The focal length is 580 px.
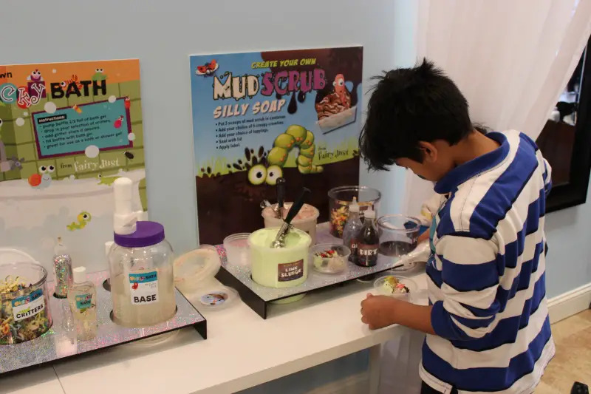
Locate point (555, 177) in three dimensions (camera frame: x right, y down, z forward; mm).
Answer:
(971, -75, 2176)

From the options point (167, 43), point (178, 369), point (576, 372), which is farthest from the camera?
point (576, 372)

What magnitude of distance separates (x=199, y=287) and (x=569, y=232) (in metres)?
1.63

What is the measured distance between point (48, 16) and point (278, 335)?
0.78 metres

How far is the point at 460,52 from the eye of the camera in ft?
4.98

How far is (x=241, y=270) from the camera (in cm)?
134

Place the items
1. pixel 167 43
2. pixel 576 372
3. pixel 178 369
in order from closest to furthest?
1. pixel 178 369
2. pixel 167 43
3. pixel 576 372

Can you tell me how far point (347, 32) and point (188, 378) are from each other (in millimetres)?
966

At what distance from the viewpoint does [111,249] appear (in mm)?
1178

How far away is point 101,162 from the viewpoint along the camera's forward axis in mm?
1273

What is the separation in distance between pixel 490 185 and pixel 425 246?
44cm

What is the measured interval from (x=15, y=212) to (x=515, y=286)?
1.01 meters

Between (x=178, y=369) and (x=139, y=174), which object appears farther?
(x=139, y=174)

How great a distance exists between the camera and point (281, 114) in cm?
148

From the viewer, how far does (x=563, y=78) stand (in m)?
1.51

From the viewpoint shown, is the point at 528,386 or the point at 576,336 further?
the point at 576,336

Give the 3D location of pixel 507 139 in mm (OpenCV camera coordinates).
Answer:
(405, -110, 1114)

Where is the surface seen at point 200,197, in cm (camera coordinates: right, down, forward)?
(-23, 0, 142)

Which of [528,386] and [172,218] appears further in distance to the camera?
[172,218]

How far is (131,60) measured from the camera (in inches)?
49.3

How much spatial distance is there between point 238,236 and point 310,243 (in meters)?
0.23

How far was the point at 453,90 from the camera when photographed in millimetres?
1047

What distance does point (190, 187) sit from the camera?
4.62ft
